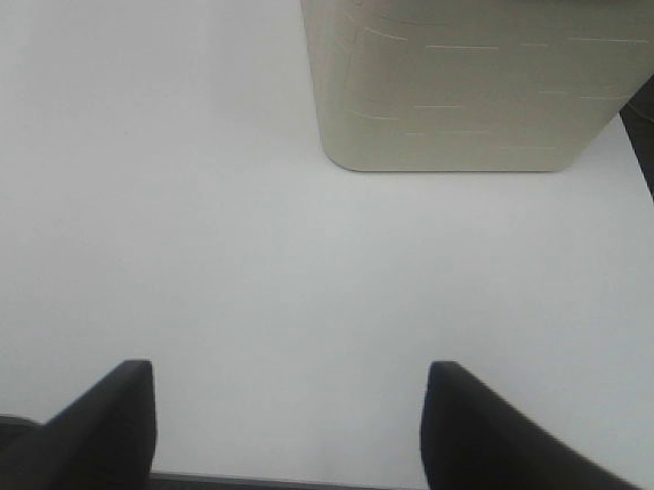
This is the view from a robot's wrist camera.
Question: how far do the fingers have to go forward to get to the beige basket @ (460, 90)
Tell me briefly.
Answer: Approximately 230mm.

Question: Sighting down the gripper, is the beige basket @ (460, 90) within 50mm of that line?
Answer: nope

